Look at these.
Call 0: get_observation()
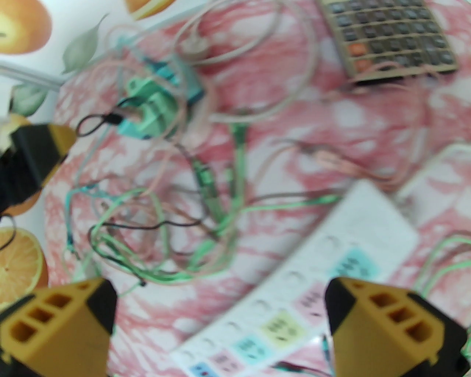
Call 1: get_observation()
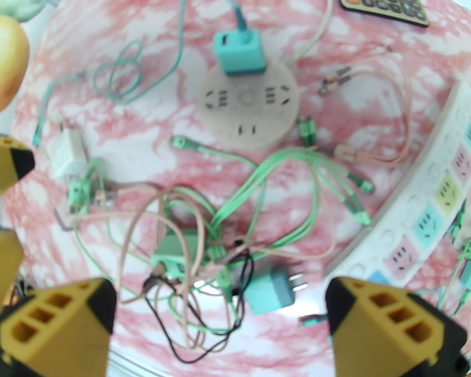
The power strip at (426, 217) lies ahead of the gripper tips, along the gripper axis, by 7.4 cm.
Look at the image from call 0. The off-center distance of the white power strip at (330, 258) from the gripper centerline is 8.5 cm right.
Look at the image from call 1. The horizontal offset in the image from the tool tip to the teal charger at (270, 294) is 4.5 cm right.
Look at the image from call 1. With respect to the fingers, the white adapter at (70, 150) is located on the left.
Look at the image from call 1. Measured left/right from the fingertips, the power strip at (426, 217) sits 19.6 cm right.
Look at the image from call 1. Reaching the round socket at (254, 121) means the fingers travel 2.8 cm right, 3.0 cm up and 16.2 cm forward.
